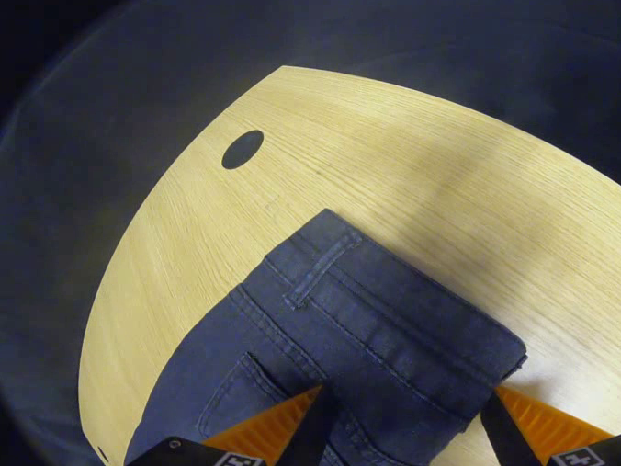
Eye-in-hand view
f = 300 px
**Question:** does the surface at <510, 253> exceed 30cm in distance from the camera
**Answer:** no

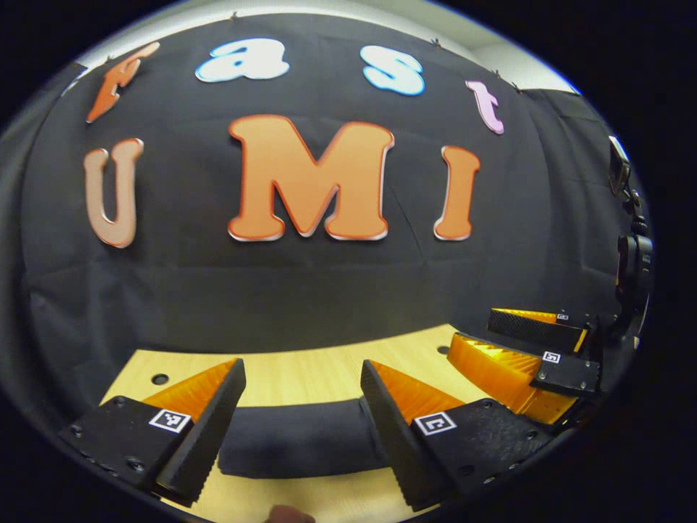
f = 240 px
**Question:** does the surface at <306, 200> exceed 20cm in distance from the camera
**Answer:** yes

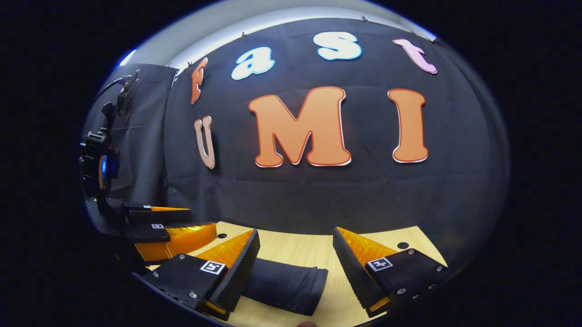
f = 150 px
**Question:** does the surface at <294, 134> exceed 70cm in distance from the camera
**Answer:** no

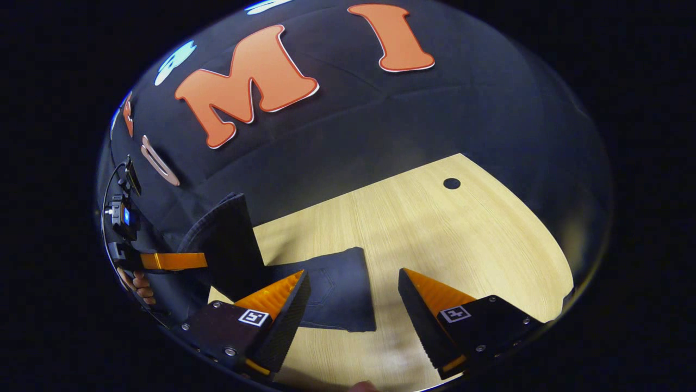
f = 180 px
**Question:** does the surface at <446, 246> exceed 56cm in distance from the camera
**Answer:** no

